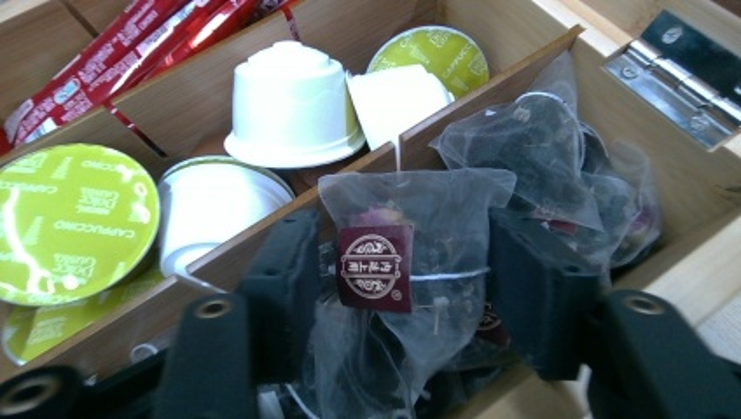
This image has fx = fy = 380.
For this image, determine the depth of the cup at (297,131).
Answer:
12.5 centimeters
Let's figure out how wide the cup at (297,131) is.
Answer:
4.2 centimeters
